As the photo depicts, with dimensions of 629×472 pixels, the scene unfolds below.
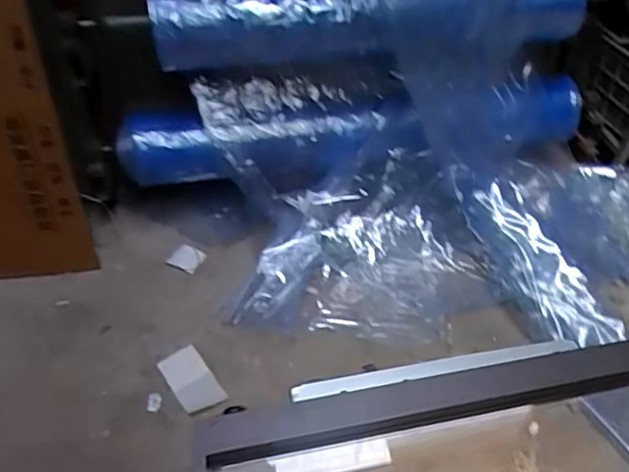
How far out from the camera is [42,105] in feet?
4.760

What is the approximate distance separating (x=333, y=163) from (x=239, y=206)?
34.7cm

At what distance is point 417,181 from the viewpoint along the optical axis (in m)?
1.834

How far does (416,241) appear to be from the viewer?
1.813 meters

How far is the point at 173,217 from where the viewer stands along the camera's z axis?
1919mm

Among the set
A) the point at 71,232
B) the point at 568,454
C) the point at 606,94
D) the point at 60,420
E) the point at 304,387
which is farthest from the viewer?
the point at 606,94

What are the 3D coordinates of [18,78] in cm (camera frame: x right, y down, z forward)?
(-71.9, -38.3, 142.2)

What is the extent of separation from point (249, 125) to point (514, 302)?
965mm

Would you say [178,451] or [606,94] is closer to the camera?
[178,451]

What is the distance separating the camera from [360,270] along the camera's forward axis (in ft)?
5.782

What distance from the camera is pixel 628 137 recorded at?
6.655ft

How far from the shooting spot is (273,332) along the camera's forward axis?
1614mm

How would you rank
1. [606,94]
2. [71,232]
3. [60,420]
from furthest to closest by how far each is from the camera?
[606,94] → [71,232] → [60,420]

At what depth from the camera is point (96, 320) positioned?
1.659 metres

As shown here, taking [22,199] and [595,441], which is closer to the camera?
[595,441]

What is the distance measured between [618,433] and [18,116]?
1.665 m

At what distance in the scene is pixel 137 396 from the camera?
1.523 m

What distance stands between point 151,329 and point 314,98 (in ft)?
2.737

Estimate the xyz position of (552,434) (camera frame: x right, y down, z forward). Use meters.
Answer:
(0.578, 0.480, 1.381)

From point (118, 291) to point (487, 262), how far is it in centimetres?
111.3

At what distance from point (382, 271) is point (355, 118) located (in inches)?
19.39

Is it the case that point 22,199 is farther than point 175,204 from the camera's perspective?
No

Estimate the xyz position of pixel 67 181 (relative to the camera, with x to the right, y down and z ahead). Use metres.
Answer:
(-0.663, -0.149, 1.586)
